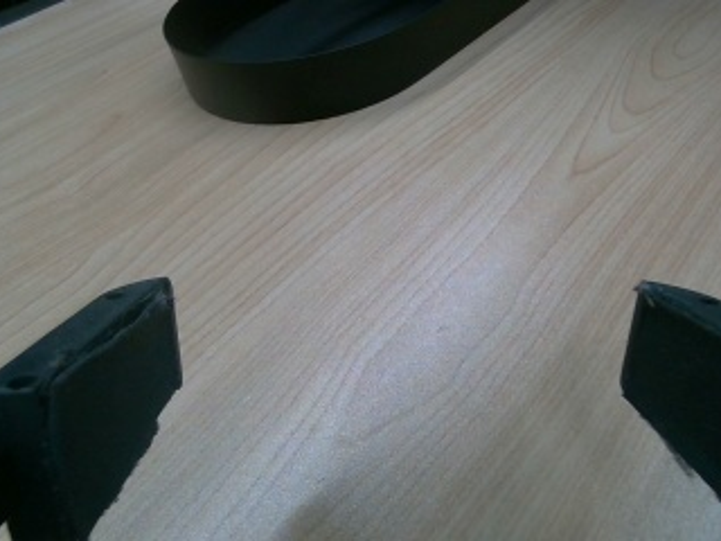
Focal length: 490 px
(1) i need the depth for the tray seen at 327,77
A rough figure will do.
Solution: 9 in
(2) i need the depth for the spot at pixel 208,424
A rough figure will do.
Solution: 5 in
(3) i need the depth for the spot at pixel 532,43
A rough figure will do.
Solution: 10 in
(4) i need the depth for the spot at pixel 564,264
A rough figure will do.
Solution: 6 in
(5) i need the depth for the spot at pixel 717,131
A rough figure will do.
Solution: 7 in
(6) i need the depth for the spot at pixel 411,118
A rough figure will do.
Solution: 9 in
